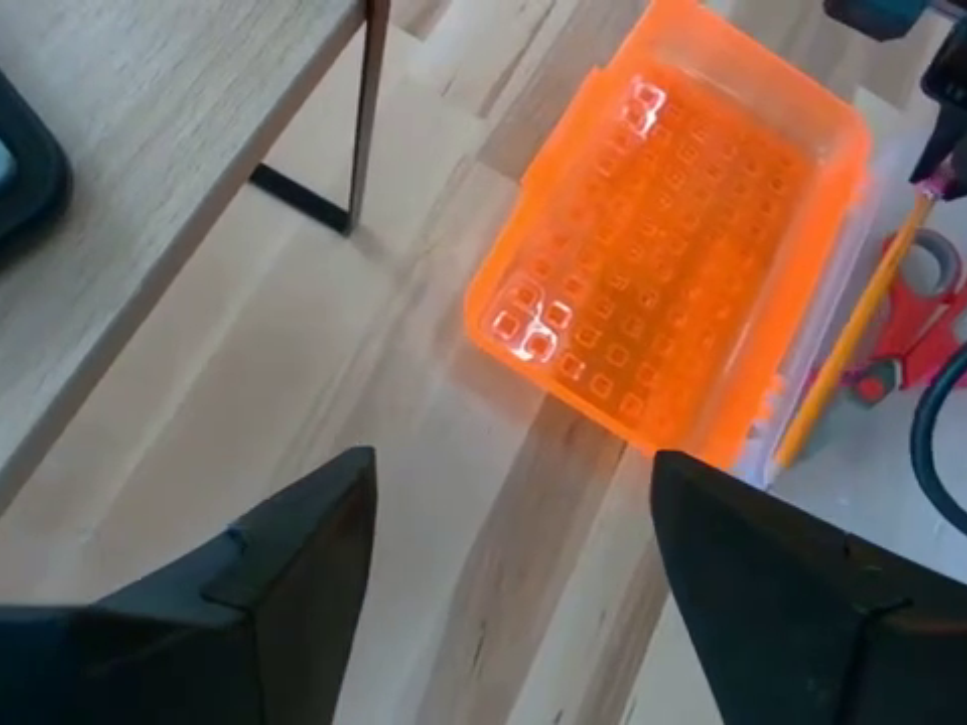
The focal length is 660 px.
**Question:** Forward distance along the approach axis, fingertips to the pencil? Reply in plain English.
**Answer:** 0.160 meters in the pointing direction.

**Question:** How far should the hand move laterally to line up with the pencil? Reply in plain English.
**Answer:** Looks like 0.136 meters right.

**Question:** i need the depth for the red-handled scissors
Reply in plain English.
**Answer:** I'd estimate 0.322 meters.

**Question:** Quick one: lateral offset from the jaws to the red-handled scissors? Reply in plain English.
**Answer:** Should be 0.213 meters right.

